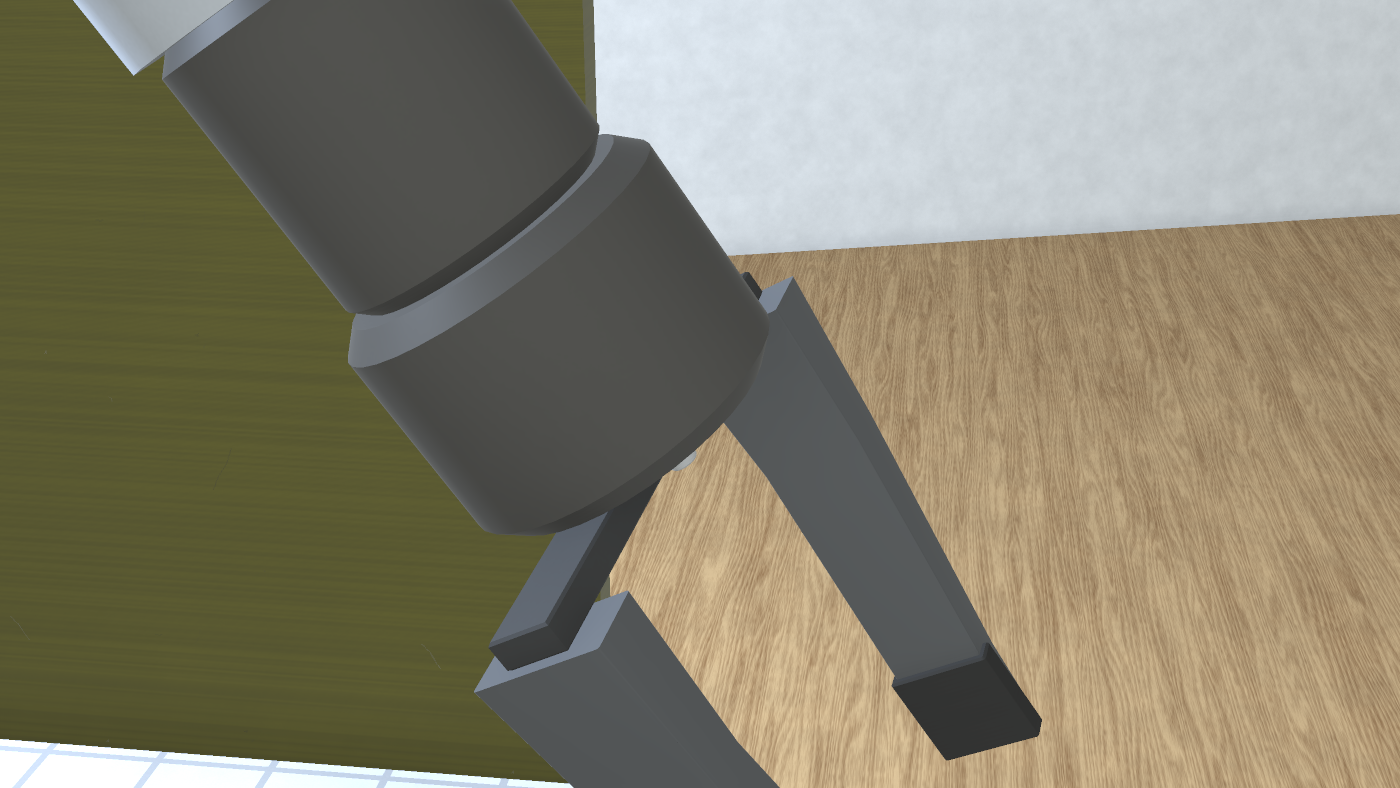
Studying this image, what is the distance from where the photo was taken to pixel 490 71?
0.260 m

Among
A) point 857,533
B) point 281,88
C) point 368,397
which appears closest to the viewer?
point 281,88

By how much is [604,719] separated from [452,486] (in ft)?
0.167

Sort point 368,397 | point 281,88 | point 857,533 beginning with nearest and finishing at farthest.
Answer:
1. point 281,88
2. point 857,533
3. point 368,397

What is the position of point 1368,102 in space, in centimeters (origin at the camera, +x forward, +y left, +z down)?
(384.6, -152.4, -66.5)

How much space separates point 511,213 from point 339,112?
3.0 cm

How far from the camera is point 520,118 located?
262 mm

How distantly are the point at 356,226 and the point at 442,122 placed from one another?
0.021 meters

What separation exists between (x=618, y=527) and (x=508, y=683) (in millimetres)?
32

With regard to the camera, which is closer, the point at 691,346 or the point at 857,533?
the point at 691,346

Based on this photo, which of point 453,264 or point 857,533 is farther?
point 857,533

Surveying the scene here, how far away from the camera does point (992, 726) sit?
36.1 cm

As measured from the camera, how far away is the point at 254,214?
25.85 inches

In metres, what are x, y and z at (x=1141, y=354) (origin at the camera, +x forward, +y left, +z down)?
(3.113, -0.815, -0.073)

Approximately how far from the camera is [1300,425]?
280.2 centimetres

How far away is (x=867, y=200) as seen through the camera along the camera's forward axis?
3.704 metres

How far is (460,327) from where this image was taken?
26.0 cm

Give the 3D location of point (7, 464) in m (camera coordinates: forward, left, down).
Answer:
(0.715, 0.293, 0.030)

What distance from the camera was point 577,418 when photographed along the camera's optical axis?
26.6 cm

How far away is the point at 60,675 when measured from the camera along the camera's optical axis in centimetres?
75.3

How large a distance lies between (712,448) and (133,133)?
82.56 inches

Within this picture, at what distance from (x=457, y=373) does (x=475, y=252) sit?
1.9 centimetres
